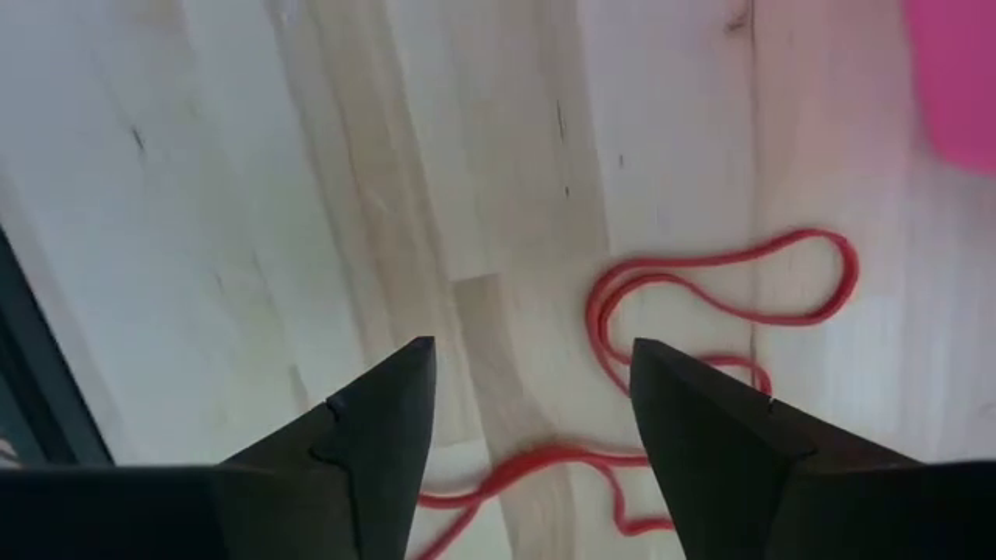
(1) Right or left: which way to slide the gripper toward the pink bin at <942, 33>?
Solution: For the pink bin at <942, 33>, it's right.
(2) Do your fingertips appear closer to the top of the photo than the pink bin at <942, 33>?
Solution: No.
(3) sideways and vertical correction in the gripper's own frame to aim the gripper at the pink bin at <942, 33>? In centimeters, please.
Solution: Go 11 centimeters to the right and 7 centimeters up.
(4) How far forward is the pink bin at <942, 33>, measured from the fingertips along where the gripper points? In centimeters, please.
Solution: Roughly 5 centimeters ahead of the tips.
